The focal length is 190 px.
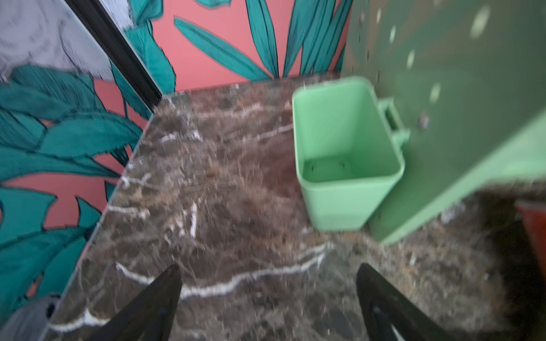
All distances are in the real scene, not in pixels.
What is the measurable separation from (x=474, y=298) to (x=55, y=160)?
47.4cm

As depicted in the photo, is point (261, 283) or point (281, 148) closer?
point (261, 283)

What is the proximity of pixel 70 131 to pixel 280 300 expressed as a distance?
0.352 meters

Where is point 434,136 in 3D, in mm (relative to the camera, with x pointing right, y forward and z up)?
(87, 99, 14)

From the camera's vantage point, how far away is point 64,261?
0.260m

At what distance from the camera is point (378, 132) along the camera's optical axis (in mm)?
138

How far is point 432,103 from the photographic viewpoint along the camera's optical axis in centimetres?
9.9

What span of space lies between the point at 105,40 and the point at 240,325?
44.3 centimetres

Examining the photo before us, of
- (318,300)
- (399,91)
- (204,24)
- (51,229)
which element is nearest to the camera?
(399,91)

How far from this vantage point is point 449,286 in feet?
0.527

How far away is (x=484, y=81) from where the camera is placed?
72mm

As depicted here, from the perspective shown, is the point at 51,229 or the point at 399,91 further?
the point at 51,229

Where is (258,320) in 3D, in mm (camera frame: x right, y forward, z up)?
(-8, 169, -129)

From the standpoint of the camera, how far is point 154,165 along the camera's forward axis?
0.956 ft

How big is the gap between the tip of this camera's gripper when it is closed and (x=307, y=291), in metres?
0.106

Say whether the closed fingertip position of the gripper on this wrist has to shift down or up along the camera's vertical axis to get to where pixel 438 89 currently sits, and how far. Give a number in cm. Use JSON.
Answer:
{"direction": "up", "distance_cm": 8.6}

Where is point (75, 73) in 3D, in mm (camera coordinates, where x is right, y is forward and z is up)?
(-290, 289, 129)

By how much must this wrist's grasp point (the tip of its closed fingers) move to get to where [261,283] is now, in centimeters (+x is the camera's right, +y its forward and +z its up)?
(-0.5, 9.0, -5.6)

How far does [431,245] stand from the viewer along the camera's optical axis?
0.178 m

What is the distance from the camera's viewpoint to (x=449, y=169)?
0.092 metres

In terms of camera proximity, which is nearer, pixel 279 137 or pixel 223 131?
pixel 279 137

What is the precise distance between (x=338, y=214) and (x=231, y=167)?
0.516 ft

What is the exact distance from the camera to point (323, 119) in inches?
7.24

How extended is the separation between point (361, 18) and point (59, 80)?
39.0cm

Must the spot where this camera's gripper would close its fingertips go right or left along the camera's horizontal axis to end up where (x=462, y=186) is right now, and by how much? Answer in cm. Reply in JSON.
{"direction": "right", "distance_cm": 9.2}

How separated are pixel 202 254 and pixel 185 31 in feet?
1.120

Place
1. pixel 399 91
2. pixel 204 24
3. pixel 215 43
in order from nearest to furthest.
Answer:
pixel 399 91
pixel 204 24
pixel 215 43
